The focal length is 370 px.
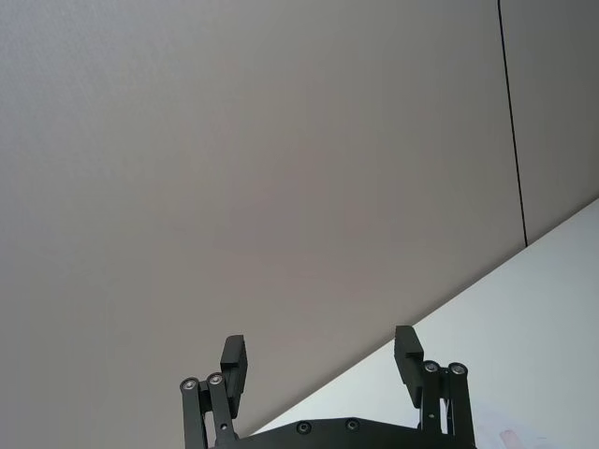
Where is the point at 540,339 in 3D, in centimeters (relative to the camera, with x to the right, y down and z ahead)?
(25.5, 11.9, 38.4)

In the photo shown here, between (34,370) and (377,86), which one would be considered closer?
(34,370)

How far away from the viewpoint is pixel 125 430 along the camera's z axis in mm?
342

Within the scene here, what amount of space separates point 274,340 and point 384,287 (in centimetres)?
15.1

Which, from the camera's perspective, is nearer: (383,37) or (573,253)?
(383,37)

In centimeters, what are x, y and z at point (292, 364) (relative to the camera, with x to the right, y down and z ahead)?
(-0.7, 15.5, 41.2)

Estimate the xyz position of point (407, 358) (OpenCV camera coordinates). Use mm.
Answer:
(44, 53, 147)

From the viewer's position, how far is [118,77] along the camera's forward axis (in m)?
0.282

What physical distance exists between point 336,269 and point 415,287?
0.126 meters

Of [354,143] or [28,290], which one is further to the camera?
[354,143]

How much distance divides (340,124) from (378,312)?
0.232 meters

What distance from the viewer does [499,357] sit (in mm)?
377

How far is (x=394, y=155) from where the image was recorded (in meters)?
0.427

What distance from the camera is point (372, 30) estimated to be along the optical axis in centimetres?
38.0

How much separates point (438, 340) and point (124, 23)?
0.440 meters

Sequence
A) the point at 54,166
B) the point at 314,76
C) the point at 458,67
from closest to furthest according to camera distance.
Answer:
the point at 54,166
the point at 314,76
the point at 458,67

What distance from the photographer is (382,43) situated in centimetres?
38.9

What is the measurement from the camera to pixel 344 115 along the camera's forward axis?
1.263ft

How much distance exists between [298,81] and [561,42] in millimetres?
437

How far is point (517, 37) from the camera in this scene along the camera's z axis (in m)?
0.483

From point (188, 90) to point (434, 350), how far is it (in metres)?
0.370

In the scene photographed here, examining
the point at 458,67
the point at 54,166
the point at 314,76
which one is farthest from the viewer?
the point at 458,67

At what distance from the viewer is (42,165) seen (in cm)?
27.1
